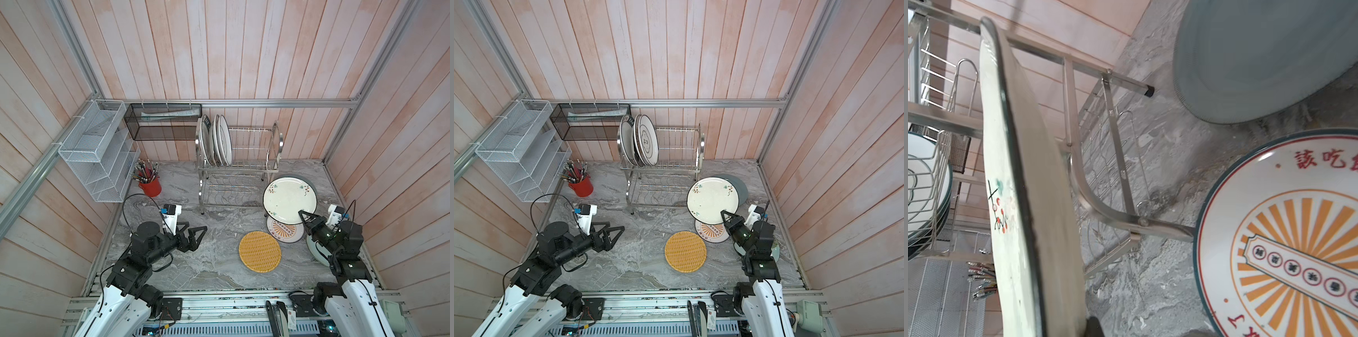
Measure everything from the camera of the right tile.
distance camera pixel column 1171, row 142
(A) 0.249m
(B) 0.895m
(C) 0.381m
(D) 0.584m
C

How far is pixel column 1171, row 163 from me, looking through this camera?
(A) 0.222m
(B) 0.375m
B

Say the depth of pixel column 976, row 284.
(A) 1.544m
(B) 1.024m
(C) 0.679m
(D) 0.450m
C

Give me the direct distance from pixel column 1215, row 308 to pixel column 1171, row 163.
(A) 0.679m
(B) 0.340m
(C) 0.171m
C

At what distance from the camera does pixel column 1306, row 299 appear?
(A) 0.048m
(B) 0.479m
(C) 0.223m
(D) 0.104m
C

